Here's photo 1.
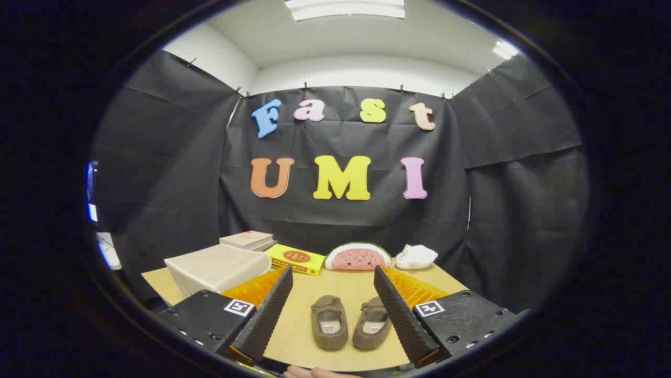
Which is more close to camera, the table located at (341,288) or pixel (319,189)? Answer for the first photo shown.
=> The table located at (341,288)
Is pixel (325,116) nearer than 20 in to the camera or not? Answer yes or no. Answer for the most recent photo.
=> No
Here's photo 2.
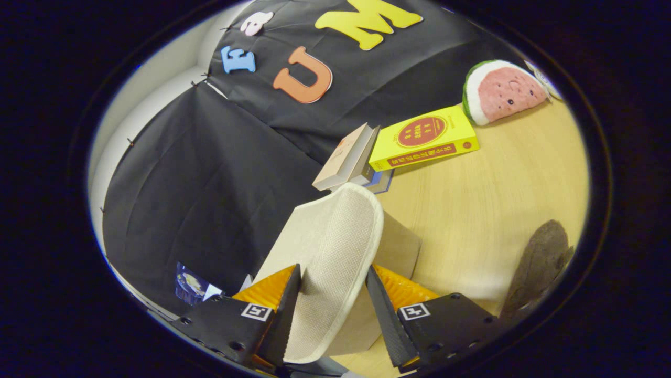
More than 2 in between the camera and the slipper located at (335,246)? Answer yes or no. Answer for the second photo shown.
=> Yes
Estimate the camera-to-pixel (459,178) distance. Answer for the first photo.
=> 38.6 in
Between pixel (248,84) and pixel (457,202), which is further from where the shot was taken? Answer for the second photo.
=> Pixel (248,84)
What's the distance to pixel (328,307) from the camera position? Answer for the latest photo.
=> 3.8 in
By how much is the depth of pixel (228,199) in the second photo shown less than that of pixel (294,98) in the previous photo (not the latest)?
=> 11.2 in
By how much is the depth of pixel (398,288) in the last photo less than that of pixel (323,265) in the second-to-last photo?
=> 25.1 in
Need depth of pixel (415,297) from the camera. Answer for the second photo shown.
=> 2.9 in
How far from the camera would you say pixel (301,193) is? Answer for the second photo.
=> 41.6 in
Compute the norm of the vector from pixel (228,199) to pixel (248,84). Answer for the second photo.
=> 35.8 in
